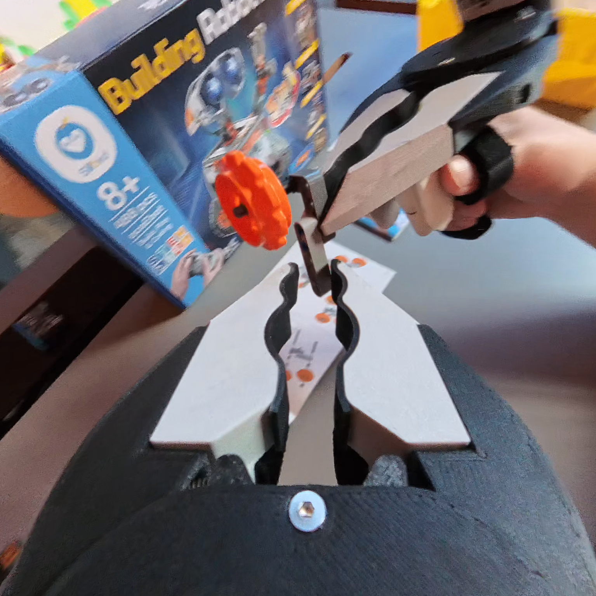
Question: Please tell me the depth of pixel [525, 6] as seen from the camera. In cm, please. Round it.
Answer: I'd estimate 15cm.

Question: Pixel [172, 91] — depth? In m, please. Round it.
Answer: It's roughly 0.24m from the lens.

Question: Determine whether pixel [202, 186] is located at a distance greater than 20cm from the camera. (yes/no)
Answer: yes

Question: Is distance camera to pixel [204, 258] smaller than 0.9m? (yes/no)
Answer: yes

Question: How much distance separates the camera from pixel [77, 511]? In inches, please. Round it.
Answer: Roughly 2in.

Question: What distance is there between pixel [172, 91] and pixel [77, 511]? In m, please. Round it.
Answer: I'd say 0.28m.

